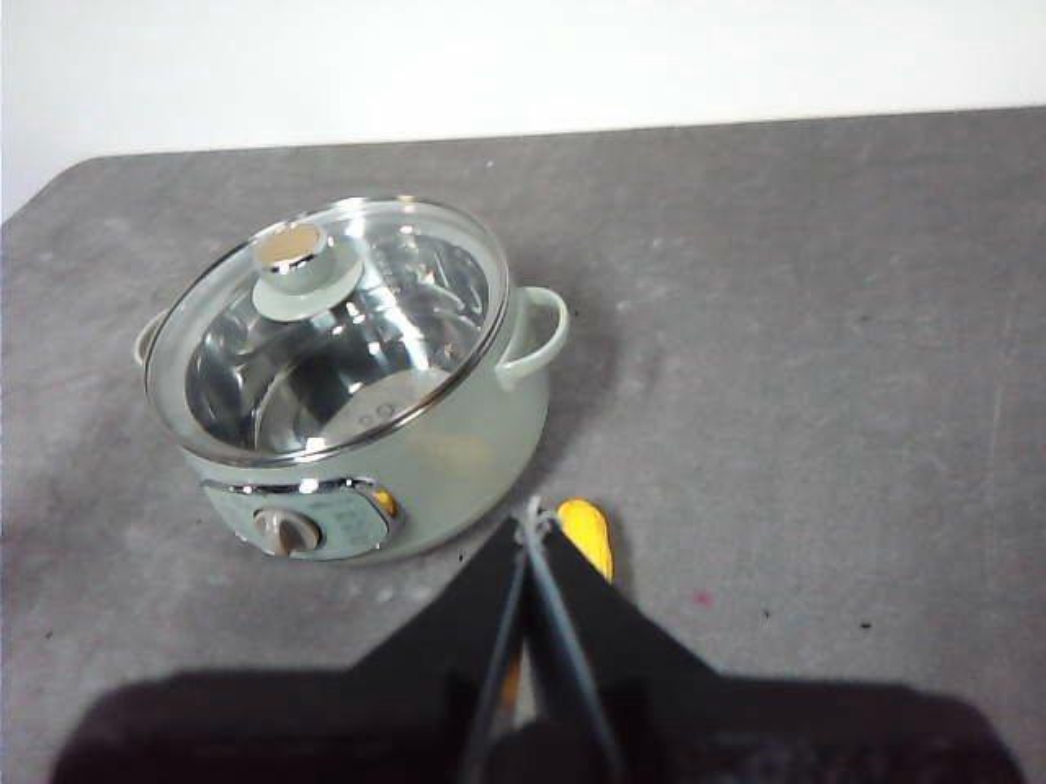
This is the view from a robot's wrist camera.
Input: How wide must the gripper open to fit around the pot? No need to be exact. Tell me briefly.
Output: 219 millimeters wide.
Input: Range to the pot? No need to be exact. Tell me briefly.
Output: The depth is 571 millimeters.
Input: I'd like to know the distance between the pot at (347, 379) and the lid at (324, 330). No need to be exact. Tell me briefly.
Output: roughly 45 millimeters
